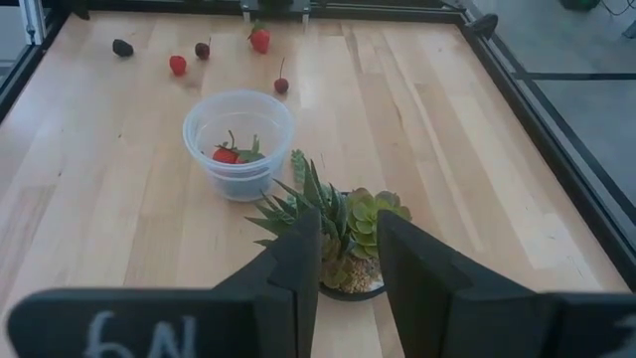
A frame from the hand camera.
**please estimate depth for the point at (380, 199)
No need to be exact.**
Roughly 29 centimeters

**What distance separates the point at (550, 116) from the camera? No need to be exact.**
Roughly 204 centimeters

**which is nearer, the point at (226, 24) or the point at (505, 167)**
The point at (505, 167)

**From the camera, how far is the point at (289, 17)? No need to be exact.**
Roughly 59 centimeters

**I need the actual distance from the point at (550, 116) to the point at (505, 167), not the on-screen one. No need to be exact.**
Roughly 206 centimeters

